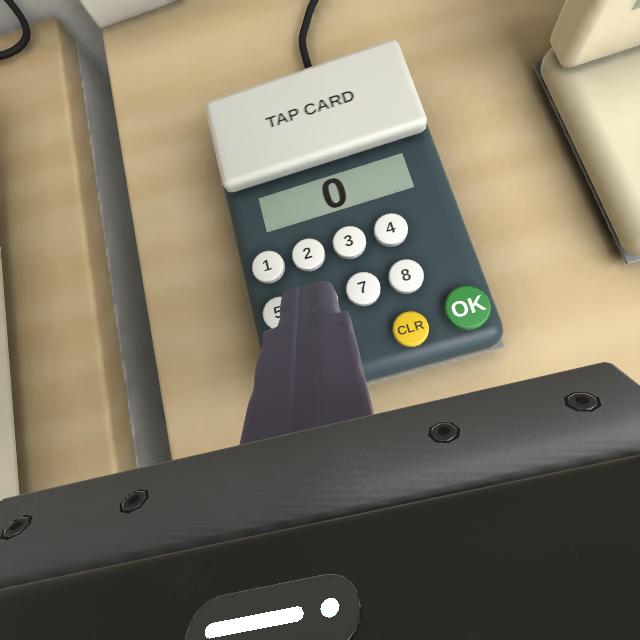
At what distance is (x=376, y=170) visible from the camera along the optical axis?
29.0 cm

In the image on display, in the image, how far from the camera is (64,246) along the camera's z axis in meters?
0.356

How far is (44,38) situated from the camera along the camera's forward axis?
409 mm

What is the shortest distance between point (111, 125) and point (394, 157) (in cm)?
33.6

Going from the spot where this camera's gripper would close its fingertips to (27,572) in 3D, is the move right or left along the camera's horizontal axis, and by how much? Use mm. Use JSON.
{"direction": "left", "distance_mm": 39}

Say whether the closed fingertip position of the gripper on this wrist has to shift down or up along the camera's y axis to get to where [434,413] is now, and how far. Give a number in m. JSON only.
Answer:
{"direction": "down", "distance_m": 0.019}

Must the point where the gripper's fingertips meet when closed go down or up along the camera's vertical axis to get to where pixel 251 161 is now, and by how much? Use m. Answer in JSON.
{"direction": "up", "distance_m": 0.100}

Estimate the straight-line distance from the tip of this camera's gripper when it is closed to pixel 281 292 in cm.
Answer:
9.9

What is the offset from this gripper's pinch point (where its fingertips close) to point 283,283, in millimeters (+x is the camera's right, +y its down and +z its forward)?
(-21, -20, 97)

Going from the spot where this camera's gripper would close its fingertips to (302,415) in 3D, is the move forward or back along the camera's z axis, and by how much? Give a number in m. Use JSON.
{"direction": "back", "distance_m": 0.086}

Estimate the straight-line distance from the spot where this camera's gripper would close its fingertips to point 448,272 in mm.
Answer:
119

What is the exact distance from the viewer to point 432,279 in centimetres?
26.9

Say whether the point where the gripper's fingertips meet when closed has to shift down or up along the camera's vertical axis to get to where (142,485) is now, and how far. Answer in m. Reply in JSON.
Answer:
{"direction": "down", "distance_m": 0.032}

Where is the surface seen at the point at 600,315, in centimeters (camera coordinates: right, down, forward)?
(18.1, -0.3, 28.5)

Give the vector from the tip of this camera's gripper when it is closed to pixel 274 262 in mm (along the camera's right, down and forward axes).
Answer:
(-26, -33, 95)

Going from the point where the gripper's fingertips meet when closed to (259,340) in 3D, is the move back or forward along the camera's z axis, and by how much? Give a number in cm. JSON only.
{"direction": "forward", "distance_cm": 9.6}

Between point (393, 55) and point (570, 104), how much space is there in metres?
0.122

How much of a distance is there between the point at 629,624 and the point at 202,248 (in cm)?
33.1

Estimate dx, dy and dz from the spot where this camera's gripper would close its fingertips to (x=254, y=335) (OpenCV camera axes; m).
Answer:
(-0.044, 0.015, 0.130)

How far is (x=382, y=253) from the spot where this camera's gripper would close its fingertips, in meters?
0.108
